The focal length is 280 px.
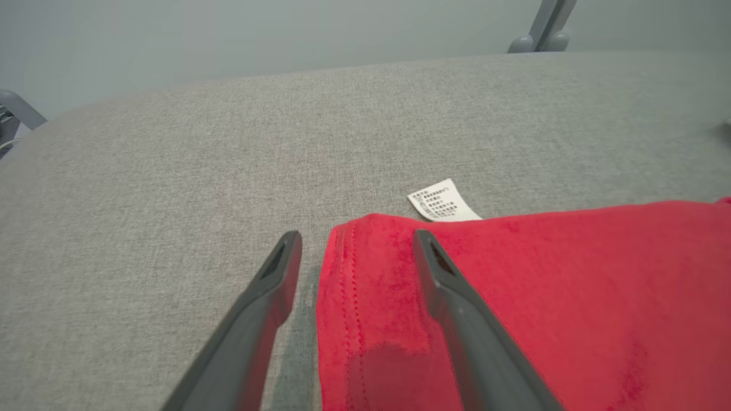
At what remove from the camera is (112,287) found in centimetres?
13.3

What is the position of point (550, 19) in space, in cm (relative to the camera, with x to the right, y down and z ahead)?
(31.0, -30.2, 45.3)

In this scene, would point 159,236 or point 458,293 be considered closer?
point 458,293

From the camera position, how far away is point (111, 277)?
0.446 feet

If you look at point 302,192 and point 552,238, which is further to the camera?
point 302,192

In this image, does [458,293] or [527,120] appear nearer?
[458,293]

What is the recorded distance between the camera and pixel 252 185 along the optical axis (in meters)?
0.164

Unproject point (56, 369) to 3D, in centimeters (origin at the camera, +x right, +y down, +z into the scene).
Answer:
(-13.5, 7.4, 11.4)

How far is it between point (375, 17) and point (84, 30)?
0.427 meters

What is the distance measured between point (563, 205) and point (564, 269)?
41 mm

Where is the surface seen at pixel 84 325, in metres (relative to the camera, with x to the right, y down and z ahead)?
(-0.129, 0.058, 0.124)

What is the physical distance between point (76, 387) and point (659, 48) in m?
0.868

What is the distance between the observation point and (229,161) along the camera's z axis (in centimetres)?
17.7

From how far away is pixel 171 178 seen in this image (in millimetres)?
172

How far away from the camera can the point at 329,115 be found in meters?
0.198

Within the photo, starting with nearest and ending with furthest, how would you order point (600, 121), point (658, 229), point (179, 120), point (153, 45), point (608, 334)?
point (608, 334) < point (658, 229) < point (600, 121) < point (179, 120) < point (153, 45)

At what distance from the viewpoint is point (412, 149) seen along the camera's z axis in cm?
17.3

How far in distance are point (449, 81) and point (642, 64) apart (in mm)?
175

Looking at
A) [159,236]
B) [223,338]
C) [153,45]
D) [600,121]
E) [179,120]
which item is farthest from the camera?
[153,45]

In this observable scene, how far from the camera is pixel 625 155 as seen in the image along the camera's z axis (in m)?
0.163

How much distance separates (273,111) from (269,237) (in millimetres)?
108

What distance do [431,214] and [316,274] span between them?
0.211 feet

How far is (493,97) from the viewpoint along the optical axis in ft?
0.664
